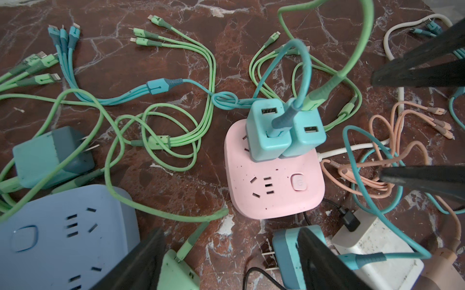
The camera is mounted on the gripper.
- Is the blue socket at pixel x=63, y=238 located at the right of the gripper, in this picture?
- No
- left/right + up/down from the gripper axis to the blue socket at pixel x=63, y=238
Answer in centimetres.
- Move 13.0 cm to the left and 3.1 cm down.
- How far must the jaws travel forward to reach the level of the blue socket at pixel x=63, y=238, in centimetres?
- Looks like 2.3 cm.
